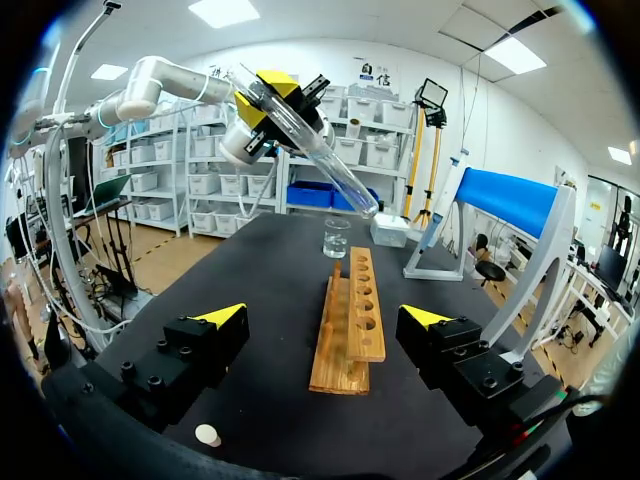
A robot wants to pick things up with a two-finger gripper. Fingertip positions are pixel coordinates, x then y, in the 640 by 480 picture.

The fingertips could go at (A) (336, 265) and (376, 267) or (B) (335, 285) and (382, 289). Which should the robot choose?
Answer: B

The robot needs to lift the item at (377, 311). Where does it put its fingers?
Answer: [[334, 291], [383, 297]]

